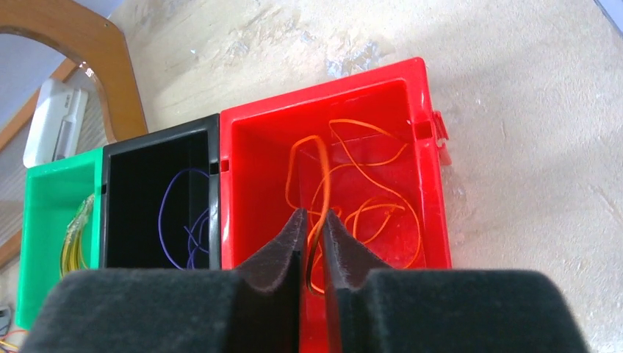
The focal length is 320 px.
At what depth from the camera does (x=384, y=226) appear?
218 mm

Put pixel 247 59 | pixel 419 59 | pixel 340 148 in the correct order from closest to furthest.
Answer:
1. pixel 419 59
2. pixel 340 148
3. pixel 247 59

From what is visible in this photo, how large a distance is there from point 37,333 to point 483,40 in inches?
9.69

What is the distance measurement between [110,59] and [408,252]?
0.375 meters

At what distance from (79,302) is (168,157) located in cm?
22.9

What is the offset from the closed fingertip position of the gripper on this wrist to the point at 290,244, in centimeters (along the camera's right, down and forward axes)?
(-0.7, 0.4, -5.2)

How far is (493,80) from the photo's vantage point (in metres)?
0.201

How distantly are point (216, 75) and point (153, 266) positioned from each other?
18.5 cm

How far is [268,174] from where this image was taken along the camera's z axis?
21.0 centimetres

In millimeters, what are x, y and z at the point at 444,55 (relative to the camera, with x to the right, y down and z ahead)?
(87, -86, 216)

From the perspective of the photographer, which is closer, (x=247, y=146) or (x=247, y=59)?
(x=247, y=146)

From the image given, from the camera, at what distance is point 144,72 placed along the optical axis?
367mm

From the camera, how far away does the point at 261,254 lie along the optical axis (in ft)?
0.298

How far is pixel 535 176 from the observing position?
0.608ft

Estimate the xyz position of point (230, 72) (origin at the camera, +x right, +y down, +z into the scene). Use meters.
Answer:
(-0.083, -0.105, 0.305)

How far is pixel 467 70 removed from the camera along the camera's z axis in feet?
0.685

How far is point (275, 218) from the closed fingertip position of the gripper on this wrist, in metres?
0.069

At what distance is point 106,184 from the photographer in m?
0.239

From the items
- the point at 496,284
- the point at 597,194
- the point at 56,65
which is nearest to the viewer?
the point at 496,284

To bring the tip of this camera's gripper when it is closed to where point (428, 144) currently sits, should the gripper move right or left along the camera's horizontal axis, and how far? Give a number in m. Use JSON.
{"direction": "right", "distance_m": 0.050}

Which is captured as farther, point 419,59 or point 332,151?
point 332,151

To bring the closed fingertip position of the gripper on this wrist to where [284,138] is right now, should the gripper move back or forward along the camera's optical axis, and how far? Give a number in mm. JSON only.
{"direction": "forward", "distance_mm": 58}

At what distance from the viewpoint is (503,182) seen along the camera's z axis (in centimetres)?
19.2

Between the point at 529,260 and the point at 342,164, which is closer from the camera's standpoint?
the point at 529,260

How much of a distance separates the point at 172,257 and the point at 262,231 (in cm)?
12.5

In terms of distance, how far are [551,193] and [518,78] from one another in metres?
0.073

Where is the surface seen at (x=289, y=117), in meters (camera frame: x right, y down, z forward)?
(-0.016, -0.036, 0.181)
